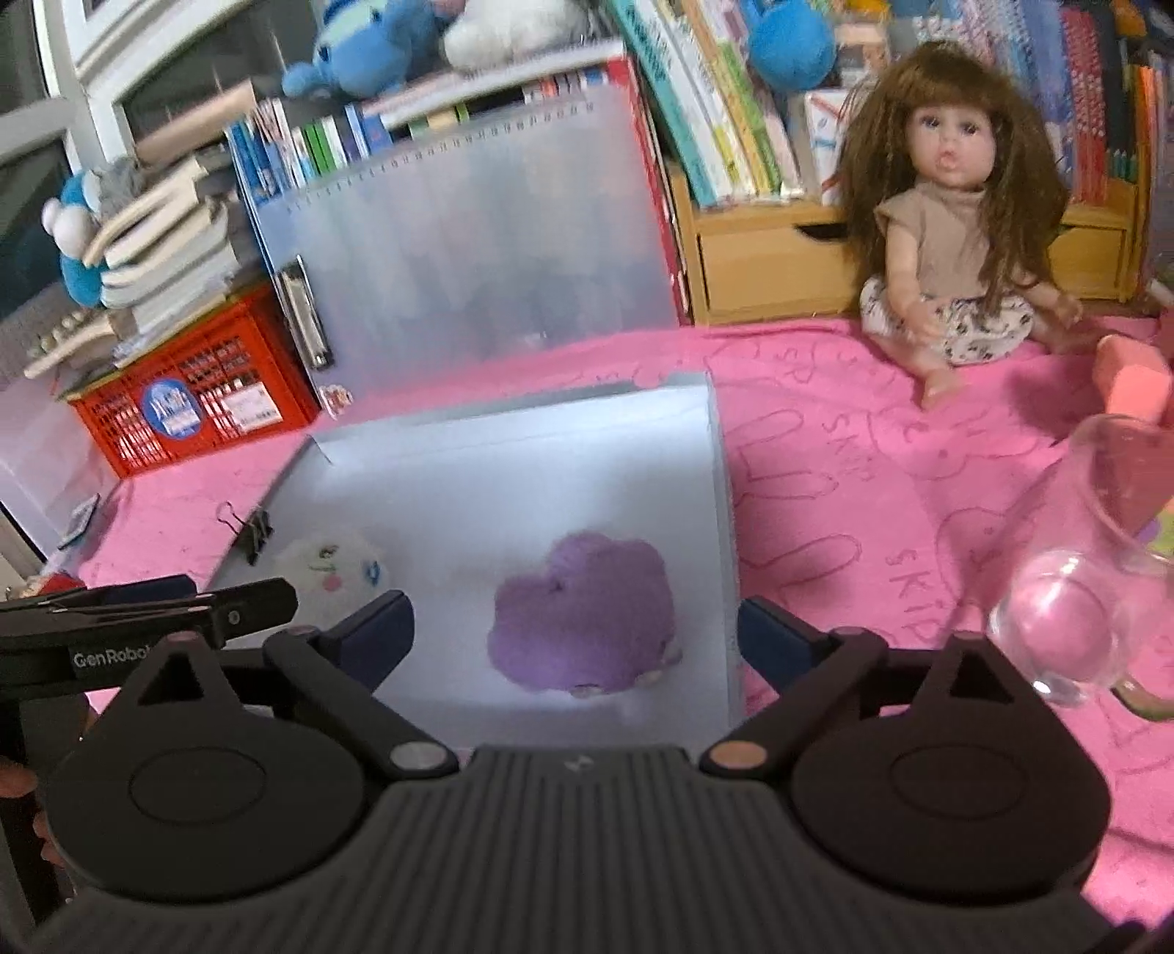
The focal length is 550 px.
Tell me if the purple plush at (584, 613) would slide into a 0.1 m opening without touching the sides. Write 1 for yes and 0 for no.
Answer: 1
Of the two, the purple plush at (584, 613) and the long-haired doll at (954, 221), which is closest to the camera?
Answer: The purple plush, it seems.
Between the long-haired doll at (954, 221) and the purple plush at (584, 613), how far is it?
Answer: Best guess: 35.3 cm.
